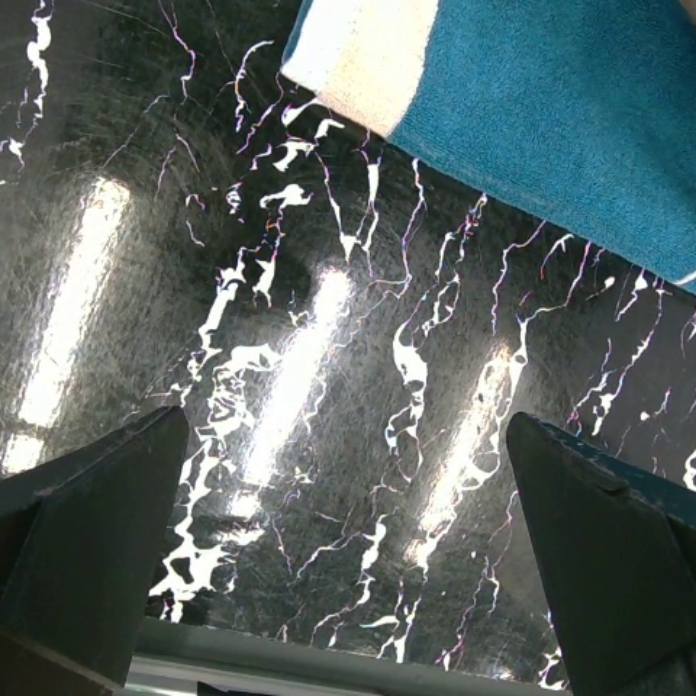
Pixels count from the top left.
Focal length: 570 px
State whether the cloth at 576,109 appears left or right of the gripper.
Right.
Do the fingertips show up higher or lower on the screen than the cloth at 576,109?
Lower.
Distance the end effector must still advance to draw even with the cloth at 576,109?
17.6 cm.
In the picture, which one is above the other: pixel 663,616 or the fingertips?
The fingertips.
